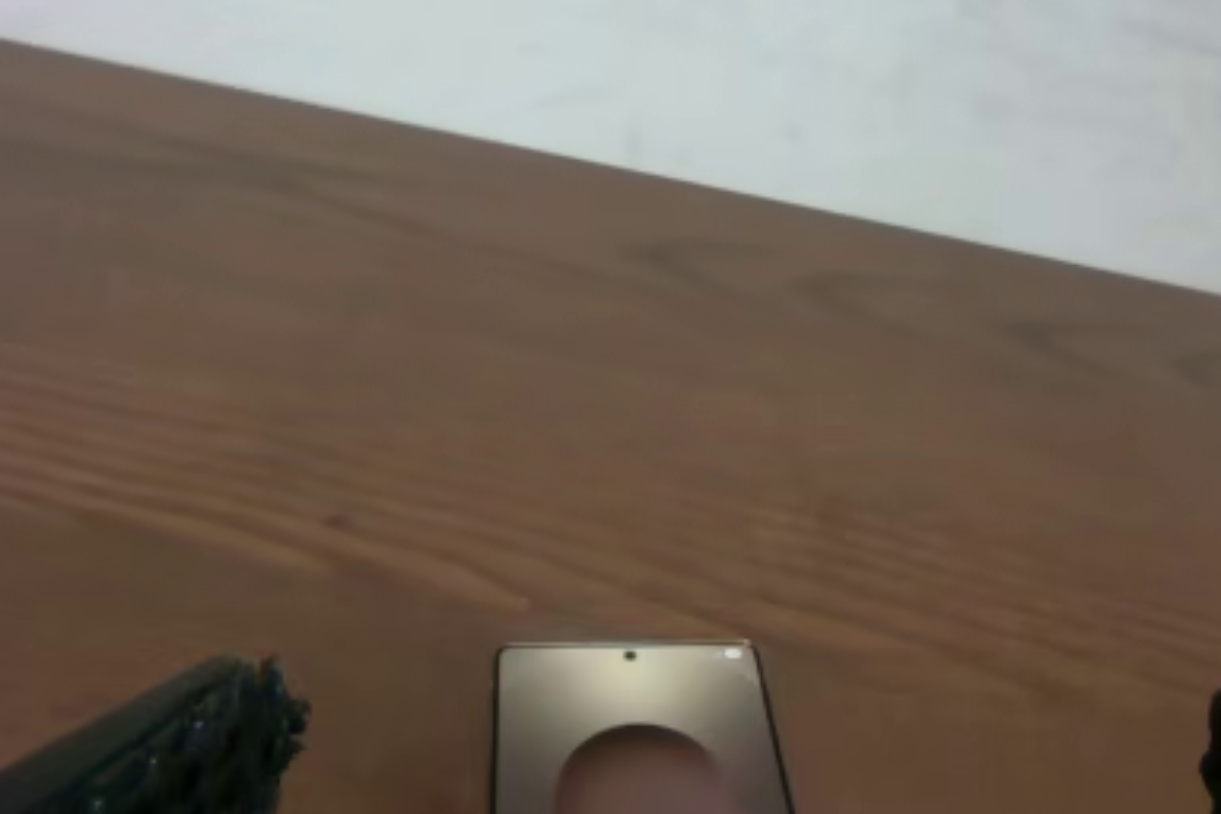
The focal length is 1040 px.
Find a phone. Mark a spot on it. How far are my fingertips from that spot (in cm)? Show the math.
Where the fingertips would meet: at (740, 723), depth ≈ 9.5 cm
Phone: at (640, 806), depth ≈ 26.5 cm
Forward = object depth - fingertip depth = 26.5 - 9.5 = 17.0 cm
Right of the fingertips ≈ -2.7 cm
Down from the fingertips ≈ 8.2 cm
Distance = sqrt(forward^2 + right^2 + down^2) = sqrt(17.0^2 + (-2.7)^2 + 8.2^2) = 19.1 cm
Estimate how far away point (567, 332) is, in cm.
45.2
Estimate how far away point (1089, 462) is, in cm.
44.8
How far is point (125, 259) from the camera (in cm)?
43.0
